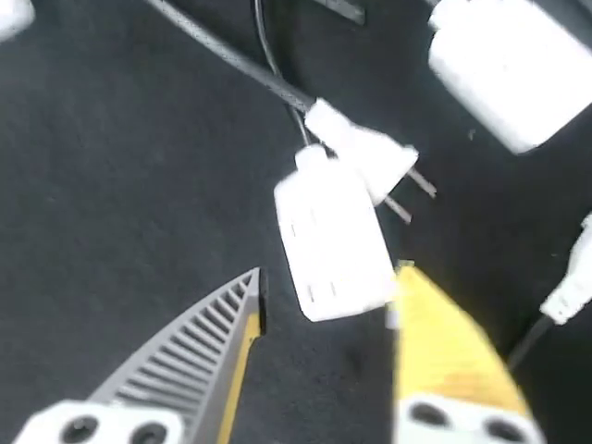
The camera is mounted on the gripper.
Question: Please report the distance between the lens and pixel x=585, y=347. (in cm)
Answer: It's about 15.6 cm away.

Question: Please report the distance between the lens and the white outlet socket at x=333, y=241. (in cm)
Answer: It's about 13.3 cm away.

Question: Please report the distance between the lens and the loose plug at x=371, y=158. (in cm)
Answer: It's about 14.0 cm away.

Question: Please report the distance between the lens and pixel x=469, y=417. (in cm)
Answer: It's about 6.9 cm away.

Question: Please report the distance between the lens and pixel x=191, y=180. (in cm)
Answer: It's about 16.3 cm away.

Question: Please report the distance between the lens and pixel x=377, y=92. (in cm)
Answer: It's about 15.7 cm away.

